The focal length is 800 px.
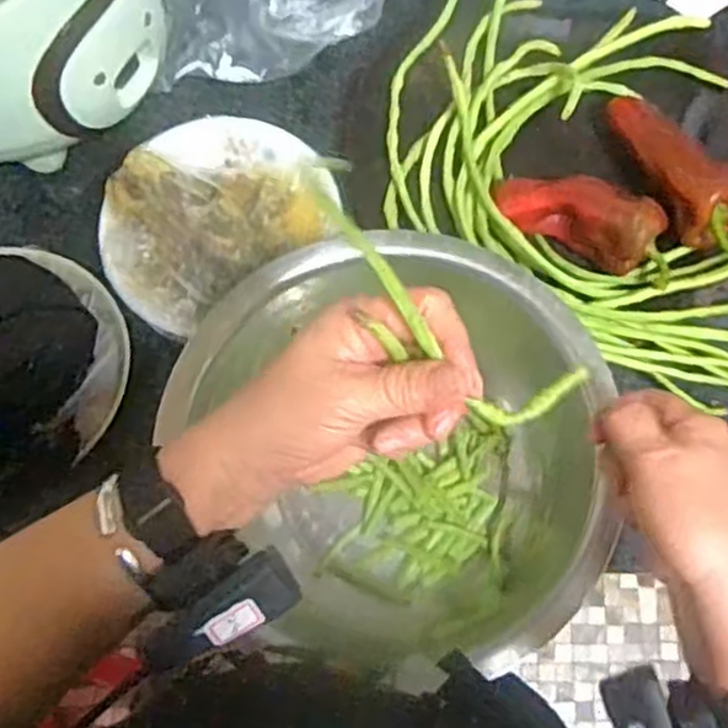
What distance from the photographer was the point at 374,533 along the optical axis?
0.593 metres

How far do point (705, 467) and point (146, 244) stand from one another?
425 millimetres

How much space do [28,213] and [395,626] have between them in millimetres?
455

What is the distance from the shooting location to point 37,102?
584 millimetres

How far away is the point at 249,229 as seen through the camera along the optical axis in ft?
2.033

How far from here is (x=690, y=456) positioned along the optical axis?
0.389 metres

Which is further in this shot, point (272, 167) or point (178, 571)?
point (272, 167)

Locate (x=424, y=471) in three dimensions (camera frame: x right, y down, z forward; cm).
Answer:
(4.6, 7.9, 58.9)

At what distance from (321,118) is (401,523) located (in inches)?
14.10

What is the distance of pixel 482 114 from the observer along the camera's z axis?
0.634m

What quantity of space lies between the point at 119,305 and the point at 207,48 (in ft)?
0.782

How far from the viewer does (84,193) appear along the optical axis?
0.705 meters

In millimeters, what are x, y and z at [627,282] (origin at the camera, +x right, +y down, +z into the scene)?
(201, -62, 596)

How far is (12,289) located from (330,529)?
0.279 metres

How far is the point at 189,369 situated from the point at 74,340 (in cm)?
9.4

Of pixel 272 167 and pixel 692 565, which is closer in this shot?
pixel 692 565

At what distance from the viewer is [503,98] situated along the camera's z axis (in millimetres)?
651

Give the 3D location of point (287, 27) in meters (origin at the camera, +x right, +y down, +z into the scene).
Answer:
(-0.064, -0.290, 0.698)

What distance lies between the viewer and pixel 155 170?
612 millimetres

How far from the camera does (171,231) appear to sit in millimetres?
616
